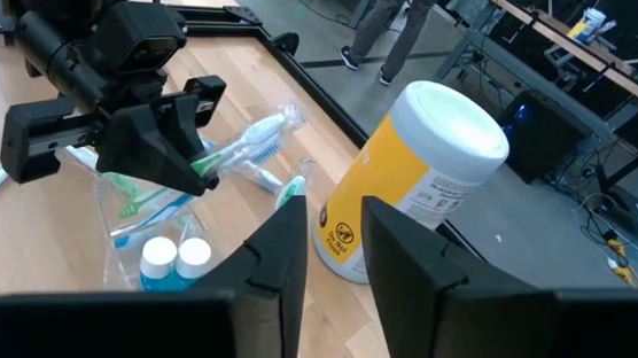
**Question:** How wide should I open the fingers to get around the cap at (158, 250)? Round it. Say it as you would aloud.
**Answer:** two centimetres

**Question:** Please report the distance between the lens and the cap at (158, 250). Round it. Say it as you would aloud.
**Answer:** twenty-six centimetres

